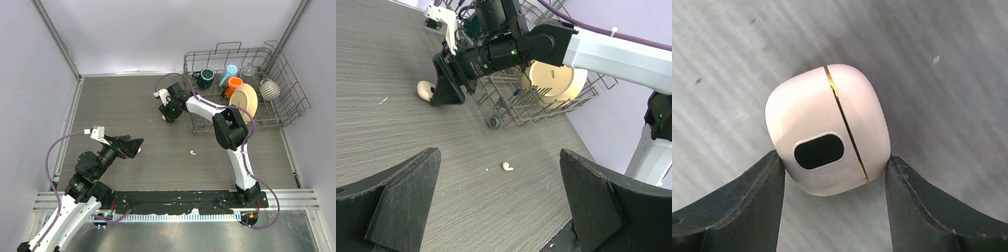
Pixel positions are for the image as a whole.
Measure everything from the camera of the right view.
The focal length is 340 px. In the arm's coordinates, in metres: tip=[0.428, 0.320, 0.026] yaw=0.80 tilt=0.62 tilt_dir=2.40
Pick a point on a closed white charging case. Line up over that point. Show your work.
Closed white charging case: at (828, 130)
Spot straight below the gripper: (834, 162)
Error right in the image ≈ -0.002 m
Error up in the image ≈ 0.021 m
Image right, in the arm's axes = (cos(yaw), sin(yaw)) = (cos(0.80), sin(0.80)) = (0.697, 0.717)
Image up, in the arm's axes = (-sin(yaw), cos(yaw)) = (-0.717, 0.697)
Move = error right × image right + error up × image up = -0.002 × (0.697, 0.717) + 0.021 × (-0.717, 0.697) = (-0.016, 0.013) m
Goal = tip + move = (0.428, 0.320) + (-0.016, 0.013) = (0.412, 0.333) m
Distance to move = √((-0.016)² + 0.013²) = 0.021 m
Lined up already (within 0.02 m)? 0.021 ≥ 0.02, so no
